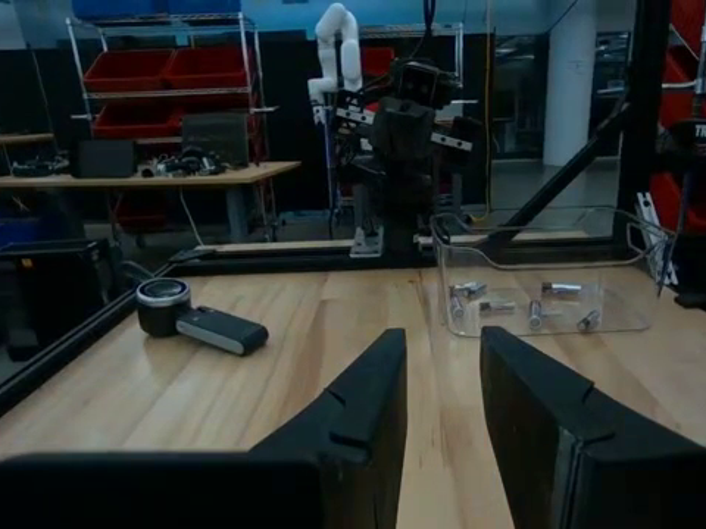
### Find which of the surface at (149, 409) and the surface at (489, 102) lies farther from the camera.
The surface at (489, 102)

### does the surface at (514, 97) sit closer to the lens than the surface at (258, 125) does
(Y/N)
N

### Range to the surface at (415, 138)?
21.6 inches

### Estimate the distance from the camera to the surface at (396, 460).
3.1 inches

